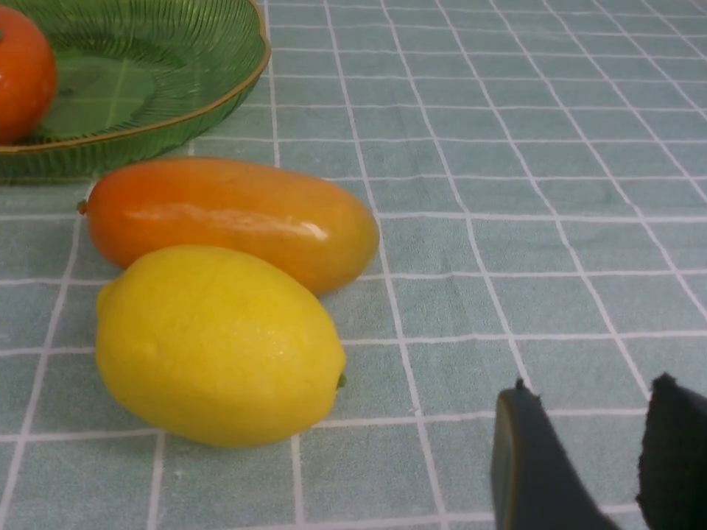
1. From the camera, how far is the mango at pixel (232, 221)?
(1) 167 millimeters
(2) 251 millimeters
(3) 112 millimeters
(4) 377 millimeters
2
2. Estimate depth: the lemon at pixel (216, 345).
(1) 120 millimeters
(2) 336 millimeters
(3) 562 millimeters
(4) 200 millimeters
4
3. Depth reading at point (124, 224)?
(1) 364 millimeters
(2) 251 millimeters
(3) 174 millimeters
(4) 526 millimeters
2
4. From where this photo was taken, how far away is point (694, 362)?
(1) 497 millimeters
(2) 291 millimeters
2
